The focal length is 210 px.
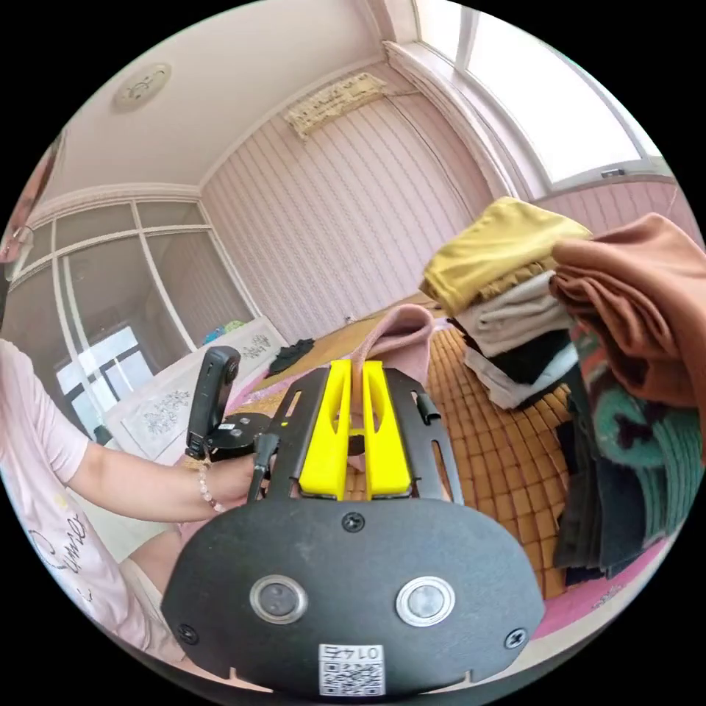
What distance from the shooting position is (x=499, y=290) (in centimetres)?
22.4

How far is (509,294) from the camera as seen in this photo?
0.718 ft

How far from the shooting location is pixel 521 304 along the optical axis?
219mm
